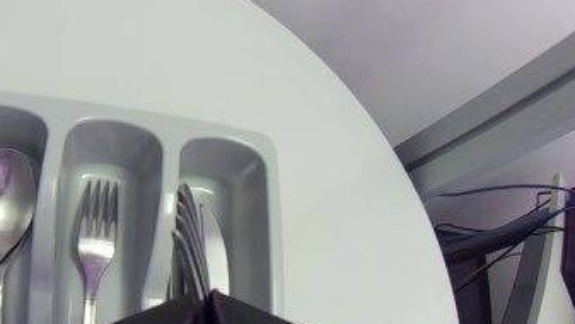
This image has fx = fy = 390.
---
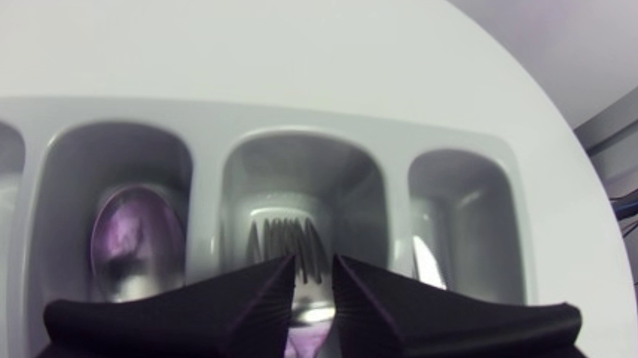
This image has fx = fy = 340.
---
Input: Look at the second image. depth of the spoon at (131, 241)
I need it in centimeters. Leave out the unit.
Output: 10.7
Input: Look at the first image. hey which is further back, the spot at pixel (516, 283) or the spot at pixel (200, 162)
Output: spot at pixel (516, 283)
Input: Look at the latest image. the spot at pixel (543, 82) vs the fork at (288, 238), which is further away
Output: spot at pixel (543, 82)
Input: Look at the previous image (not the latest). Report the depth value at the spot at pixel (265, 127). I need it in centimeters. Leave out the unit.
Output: 33.3
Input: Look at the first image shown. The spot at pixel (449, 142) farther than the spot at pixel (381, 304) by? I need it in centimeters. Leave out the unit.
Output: 7.1
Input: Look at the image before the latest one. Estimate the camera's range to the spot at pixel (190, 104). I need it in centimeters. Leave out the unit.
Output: 30.1
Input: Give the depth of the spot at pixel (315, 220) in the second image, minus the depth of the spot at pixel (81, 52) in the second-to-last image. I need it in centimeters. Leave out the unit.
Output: -10.9
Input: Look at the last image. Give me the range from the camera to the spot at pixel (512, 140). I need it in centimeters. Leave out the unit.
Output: 23.0
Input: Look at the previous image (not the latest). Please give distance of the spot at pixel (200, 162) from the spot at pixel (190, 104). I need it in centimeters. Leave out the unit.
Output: 7.2
